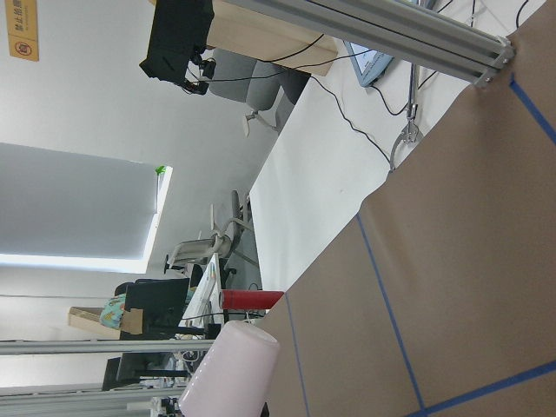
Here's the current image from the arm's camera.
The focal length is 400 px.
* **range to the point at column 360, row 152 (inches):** 42
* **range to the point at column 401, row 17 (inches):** 19
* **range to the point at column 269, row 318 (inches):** 49
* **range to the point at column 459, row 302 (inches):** 24
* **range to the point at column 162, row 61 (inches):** 46
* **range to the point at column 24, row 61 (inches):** 97
